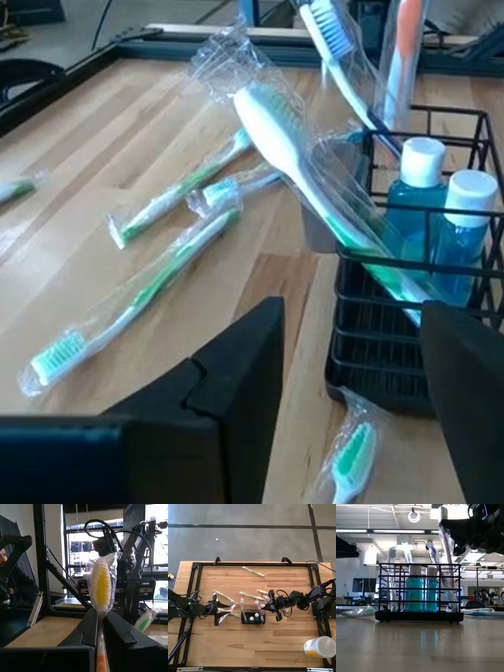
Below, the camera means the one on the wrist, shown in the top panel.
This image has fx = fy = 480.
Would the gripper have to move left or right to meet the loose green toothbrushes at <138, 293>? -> Left.
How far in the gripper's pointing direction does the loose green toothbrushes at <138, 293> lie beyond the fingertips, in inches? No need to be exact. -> 7 in.
